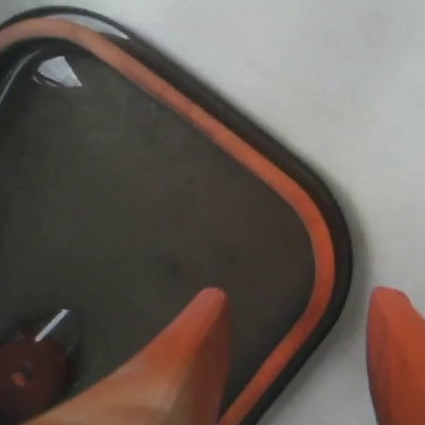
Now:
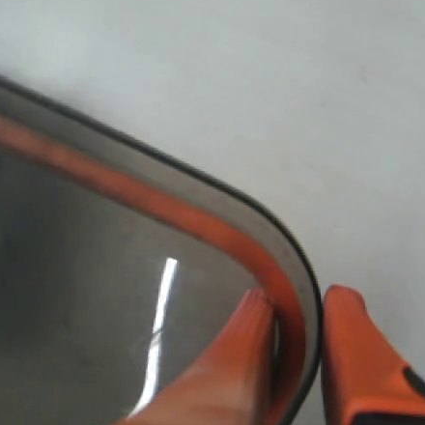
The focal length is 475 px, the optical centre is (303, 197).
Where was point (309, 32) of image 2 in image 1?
out of view
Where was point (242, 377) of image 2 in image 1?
on the gripper
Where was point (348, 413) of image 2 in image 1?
on the gripper
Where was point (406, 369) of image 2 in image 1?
on the gripper
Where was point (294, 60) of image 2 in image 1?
out of view
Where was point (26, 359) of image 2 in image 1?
out of view
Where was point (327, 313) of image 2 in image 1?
on the gripper
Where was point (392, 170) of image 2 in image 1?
out of view
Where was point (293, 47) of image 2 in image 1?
out of view
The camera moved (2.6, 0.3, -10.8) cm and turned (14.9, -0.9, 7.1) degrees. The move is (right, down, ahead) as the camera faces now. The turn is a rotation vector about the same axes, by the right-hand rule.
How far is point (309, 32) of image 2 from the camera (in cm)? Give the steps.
Same point in image 1: out of view, so can't triangulate
Depth ≈ 27.4 cm
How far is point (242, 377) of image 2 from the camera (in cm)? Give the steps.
Same point in image 1: it moves with the camera, so can't triangulate
Depth ≈ 7.7 cm
